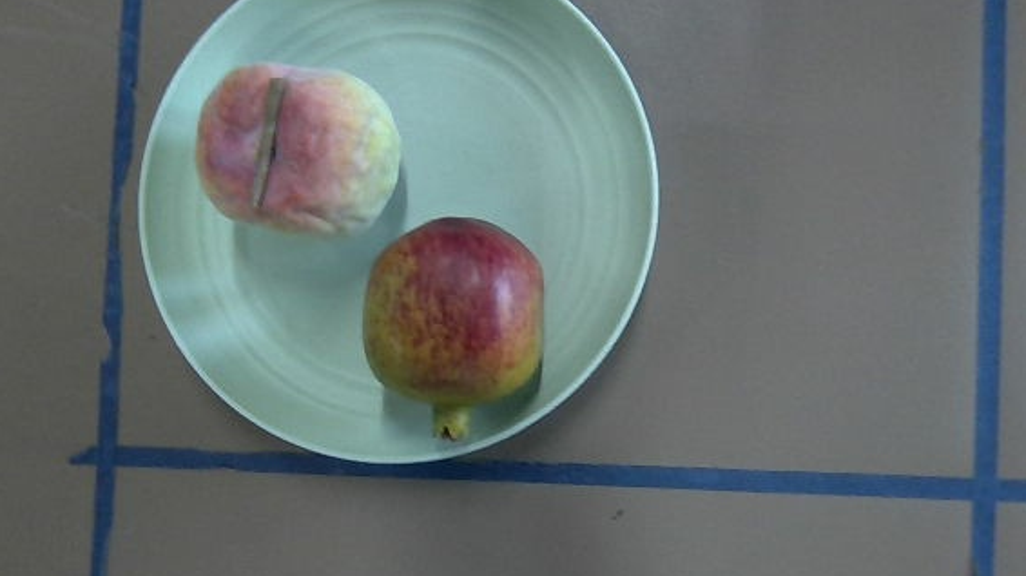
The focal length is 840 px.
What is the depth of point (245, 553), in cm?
39.1
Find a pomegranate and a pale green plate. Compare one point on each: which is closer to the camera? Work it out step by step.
Pomegranate: pixel (454, 305), depth ≈ 30.7 cm
Pale green plate: pixel (513, 100), depth ≈ 38.0 cm
Compare the depths: 30.7 < 38.0
Answer: pomegranate
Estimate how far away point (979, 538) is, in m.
0.365
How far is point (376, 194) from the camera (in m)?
0.342
